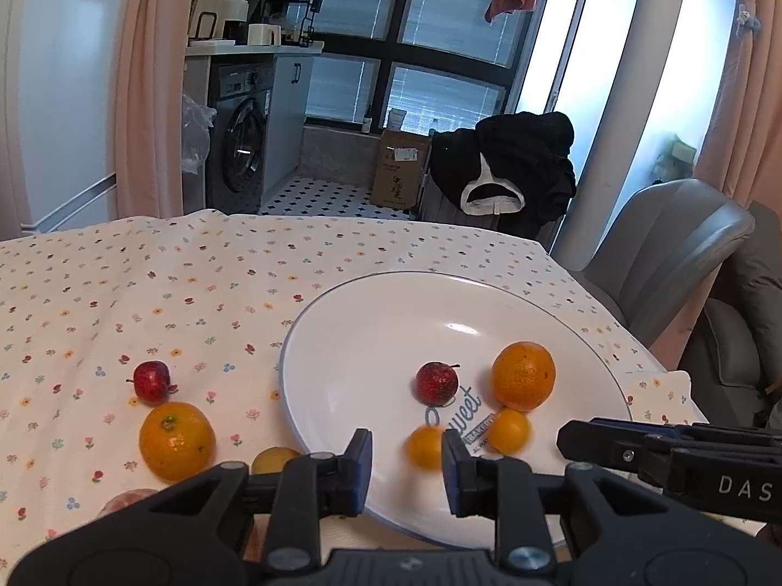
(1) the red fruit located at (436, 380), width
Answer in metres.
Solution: 0.025 metres
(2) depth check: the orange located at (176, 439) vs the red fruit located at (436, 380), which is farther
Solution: That would be the red fruit.
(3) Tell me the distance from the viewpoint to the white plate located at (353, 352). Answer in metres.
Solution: Somewhere near 0.248 metres.
